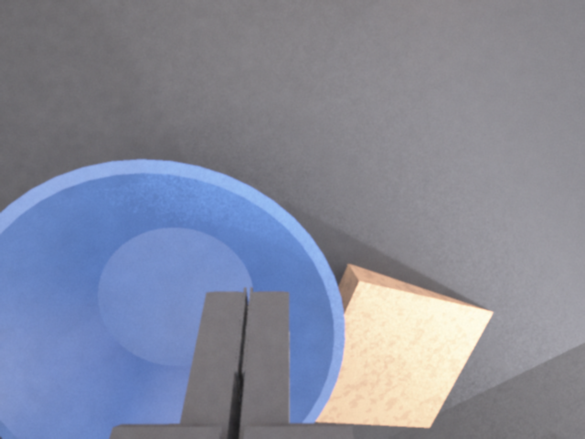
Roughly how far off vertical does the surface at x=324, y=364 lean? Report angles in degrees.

36

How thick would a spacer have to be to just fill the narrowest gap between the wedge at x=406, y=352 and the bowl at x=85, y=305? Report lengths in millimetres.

16

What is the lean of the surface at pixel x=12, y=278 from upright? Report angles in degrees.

37

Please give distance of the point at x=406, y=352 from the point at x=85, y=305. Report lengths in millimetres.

134

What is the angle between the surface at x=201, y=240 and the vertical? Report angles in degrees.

90

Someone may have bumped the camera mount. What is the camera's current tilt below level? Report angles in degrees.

73

